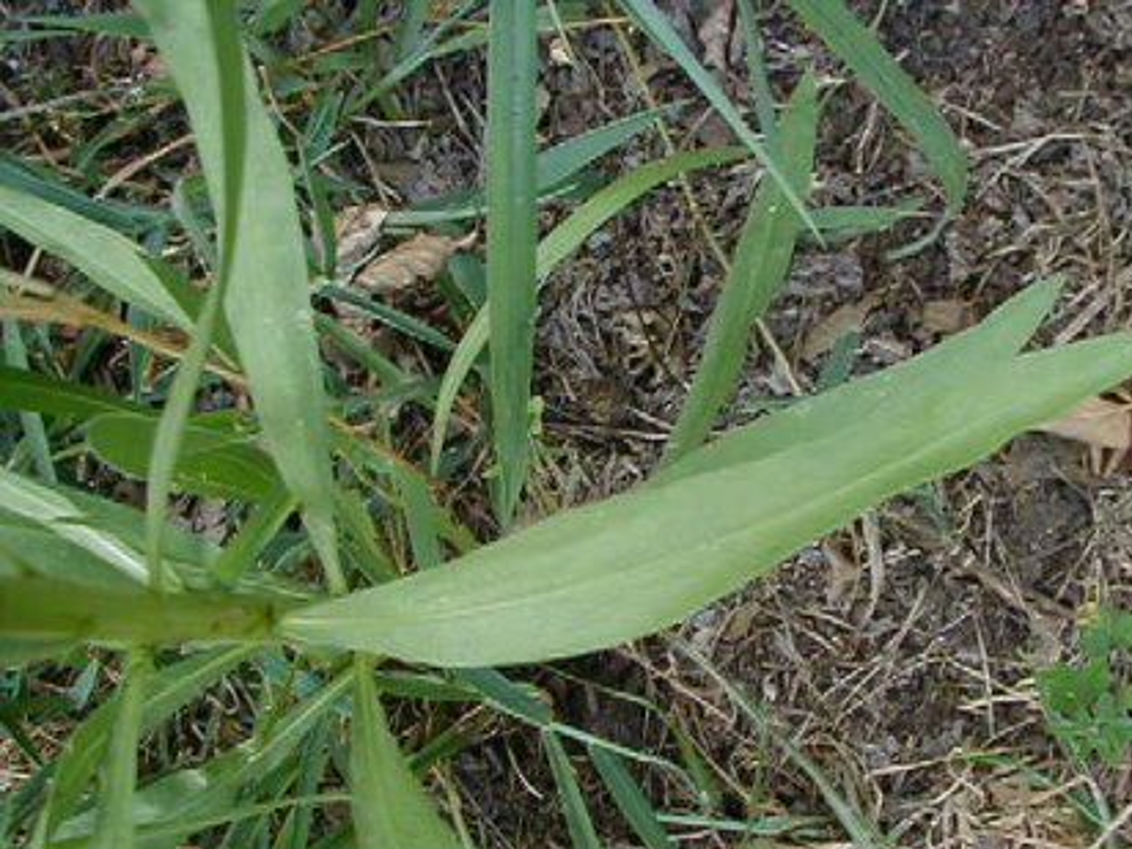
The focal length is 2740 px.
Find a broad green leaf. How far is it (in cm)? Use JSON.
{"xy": [721, 515], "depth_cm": 41.4}
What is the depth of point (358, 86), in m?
0.59
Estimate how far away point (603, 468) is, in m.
0.58
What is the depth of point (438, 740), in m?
0.57
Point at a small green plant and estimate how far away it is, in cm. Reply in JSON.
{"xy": [1100, 691], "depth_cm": 54.3}
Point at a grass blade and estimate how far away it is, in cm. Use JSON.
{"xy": [751, 273], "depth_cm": 50.6}
